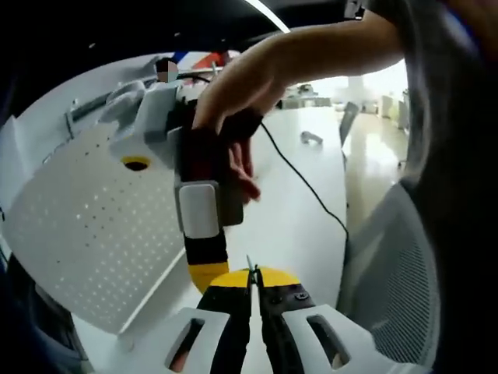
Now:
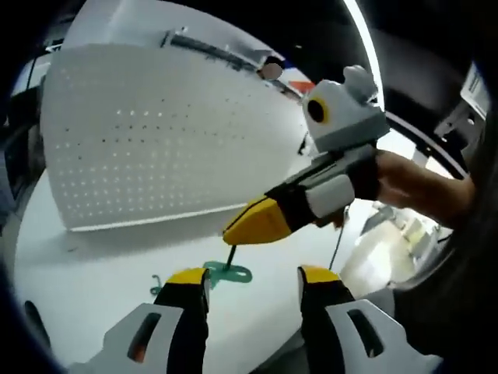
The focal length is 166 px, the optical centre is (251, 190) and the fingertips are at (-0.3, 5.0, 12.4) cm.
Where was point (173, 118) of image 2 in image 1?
[116, 181]
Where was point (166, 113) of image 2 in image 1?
[108, 183]
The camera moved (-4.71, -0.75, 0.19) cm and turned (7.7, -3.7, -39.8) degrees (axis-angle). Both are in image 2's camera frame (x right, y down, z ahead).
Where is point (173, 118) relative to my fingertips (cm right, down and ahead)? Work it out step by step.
Same point in image 1: (116, 181)
Lens distortion: too large to triangulate
Estimated depth ≈ 25.8 cm
Right of the camera ≈ -14.2 cm
Down from the camera ≈ -13.2 cm
Offset = (right, down, depth) - fingertips = (-14.2, -13.2, 25.8) - (-0.3, 5.0, 12.4) = (-13.9, -18.2, 13.4) cm
Between the fingers? no
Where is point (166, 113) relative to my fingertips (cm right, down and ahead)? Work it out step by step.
Same point in image 1: (108, 183)
Lens distortion: too large to triangulate
Estimated depth ≈ 24.4 cm
Right of the camera ≈ -15.1 cm
Down from the camera ≈ -13.7 cm
Offset = (right, down, depth) - fingertips = (-15.1, -13.7, 24.4) - (-0.3, 5.0, 12.4) = (-14.8, -18.7, 12.0) cm
Between the fingers? no
